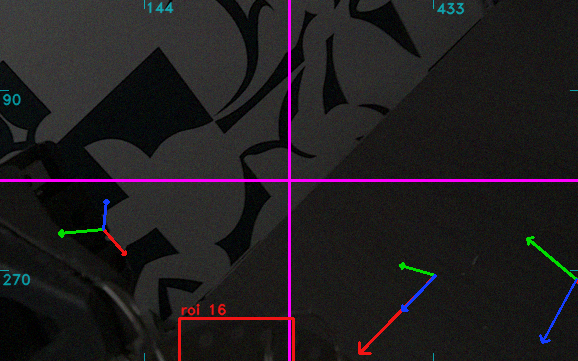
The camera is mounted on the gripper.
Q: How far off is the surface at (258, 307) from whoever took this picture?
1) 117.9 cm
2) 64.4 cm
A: 2) 64.4 cm
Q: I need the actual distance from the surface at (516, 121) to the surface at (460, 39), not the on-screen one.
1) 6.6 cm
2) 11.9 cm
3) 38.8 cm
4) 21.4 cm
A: 4) 21.4 cm
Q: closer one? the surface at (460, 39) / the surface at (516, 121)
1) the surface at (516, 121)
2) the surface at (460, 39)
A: 1) the surface at (516, 121)
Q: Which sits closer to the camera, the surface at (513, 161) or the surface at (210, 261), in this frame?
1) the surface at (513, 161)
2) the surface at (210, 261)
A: 1) the surface at (513, 161)
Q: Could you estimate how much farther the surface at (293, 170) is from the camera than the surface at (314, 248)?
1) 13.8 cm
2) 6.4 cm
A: 1) 13.8 cm
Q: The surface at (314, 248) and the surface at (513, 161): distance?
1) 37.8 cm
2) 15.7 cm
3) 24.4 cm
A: 3) 24.4 cm
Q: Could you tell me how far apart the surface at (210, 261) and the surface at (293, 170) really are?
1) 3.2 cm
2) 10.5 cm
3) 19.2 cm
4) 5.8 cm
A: 3) 19.2 cm
